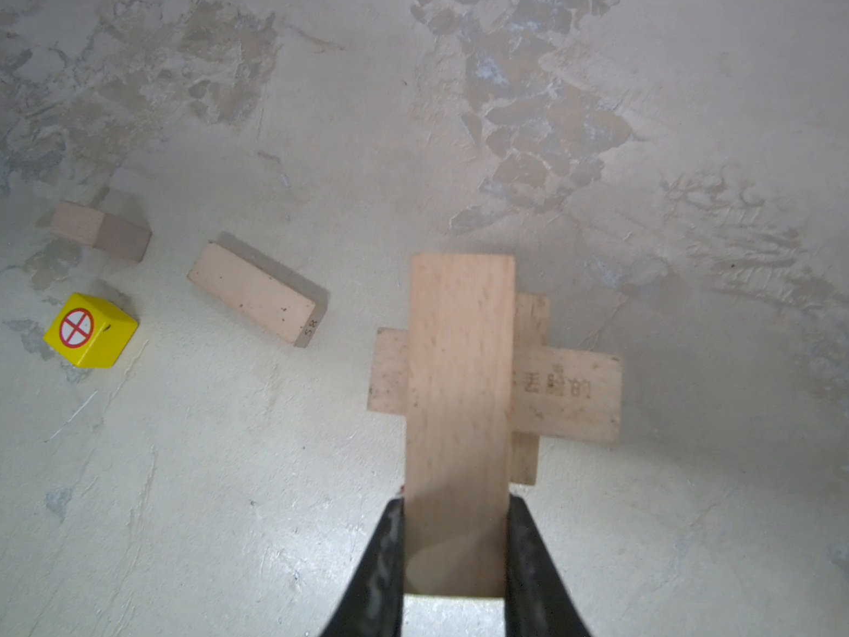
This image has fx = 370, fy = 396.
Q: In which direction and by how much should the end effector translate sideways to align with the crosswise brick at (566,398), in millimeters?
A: Should be 35 mm right.
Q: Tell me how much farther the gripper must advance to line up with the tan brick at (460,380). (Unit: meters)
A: About 0.008 m, forward only.
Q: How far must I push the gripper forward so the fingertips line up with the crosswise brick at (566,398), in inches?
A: Around 1.0 in forward.
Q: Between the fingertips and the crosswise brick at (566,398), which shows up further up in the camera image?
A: The crosswise brick at (566,398) is further up in the camera image.
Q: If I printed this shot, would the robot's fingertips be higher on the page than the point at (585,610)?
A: Yes.
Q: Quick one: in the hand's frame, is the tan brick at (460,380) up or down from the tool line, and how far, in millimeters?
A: Go 37 mm up.
